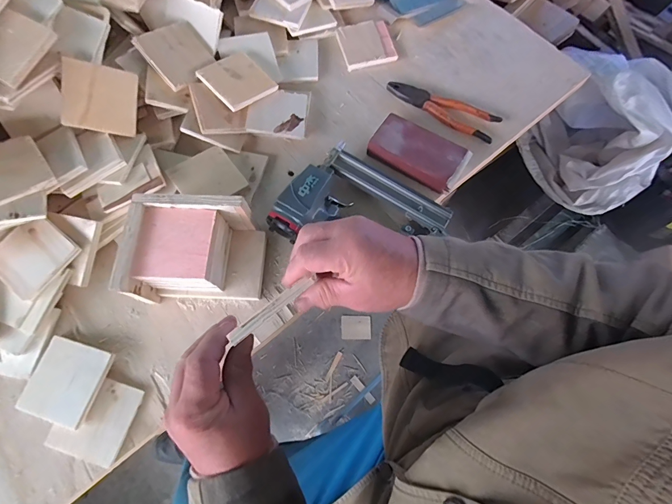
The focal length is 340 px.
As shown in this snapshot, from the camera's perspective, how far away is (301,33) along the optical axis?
0.631 meters

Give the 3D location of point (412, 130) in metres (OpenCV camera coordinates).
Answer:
(0.122, -0.193, 0.541)

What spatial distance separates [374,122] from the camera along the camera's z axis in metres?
0.585

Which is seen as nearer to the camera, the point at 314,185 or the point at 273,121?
the point at 314,185

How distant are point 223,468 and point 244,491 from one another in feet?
0.083

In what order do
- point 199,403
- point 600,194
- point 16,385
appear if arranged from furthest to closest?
point 600,194 → point 16,385 → point 199,403

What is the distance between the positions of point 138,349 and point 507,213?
44.91 inches

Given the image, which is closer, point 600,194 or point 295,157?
point 295,157

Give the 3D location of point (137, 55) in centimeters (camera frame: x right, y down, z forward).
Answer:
(-31.1, -30.8, 53.6)

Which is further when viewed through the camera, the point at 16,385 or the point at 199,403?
the point at 16,385

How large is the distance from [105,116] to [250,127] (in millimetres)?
215

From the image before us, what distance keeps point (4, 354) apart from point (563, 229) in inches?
51.87

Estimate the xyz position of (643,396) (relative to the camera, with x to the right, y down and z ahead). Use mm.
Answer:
(175, 82, 194)

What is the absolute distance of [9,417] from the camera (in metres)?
0.447

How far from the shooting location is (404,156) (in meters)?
0.522

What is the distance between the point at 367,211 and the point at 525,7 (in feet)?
3.101

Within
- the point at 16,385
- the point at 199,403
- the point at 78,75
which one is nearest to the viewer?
the point at 199,403

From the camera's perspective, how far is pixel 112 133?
0.527 metres

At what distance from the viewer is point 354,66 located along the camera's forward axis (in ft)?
2.051

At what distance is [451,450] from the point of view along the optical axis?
0.843 ft

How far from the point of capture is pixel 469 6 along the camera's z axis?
25.90 inches

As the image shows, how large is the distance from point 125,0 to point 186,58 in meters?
0.111

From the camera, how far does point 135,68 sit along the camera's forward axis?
540mm
